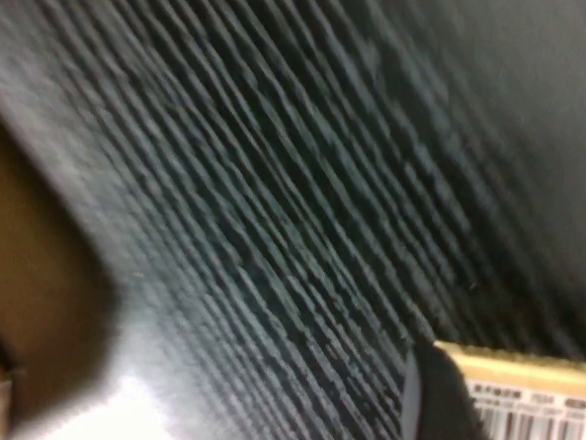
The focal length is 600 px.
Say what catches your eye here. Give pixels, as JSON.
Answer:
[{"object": "eraser", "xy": [532, 399]}]

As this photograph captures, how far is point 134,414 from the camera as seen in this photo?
0.612 feet

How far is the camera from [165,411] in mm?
185

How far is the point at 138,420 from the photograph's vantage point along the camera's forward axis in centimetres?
18.7

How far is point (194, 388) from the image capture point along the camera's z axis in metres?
0.184

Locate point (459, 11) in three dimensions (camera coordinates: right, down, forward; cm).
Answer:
(4.4, -5.5, 16.1)

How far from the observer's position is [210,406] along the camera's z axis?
0.184 metres

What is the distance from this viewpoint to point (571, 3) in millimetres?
158

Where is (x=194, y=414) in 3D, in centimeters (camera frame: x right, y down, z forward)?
(-3.0, 6.0, 18.5)

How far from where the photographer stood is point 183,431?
7.31 inches

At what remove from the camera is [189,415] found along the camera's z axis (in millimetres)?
185
